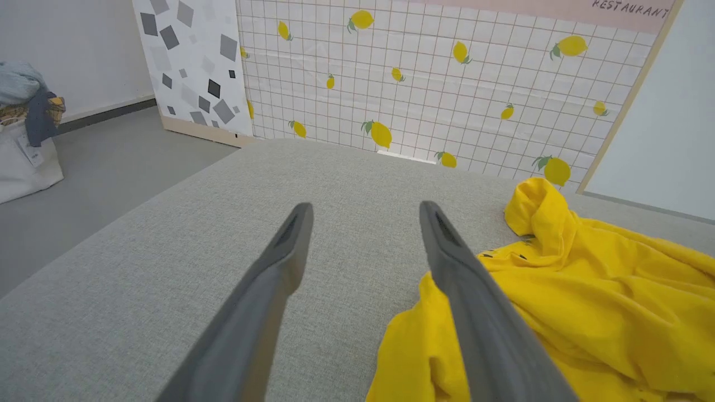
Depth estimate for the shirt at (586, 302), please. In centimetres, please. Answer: approx. 17.9 centimetres
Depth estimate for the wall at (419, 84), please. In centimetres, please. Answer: approx. 86.3 centimetres
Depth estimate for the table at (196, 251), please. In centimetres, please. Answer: approx. 26.9 centimetres
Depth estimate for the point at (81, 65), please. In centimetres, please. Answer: approx. 122.1 centimetres
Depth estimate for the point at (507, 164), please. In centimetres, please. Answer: approx. 89.4 centimetres
